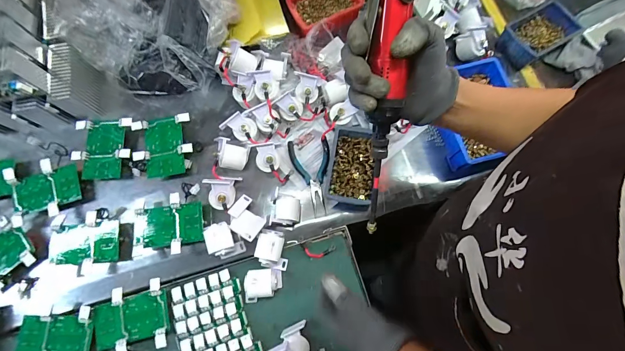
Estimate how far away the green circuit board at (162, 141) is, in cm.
60.0
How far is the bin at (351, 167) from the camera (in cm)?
58.6
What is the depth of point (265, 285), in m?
0.510
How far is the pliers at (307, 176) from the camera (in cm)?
59.1
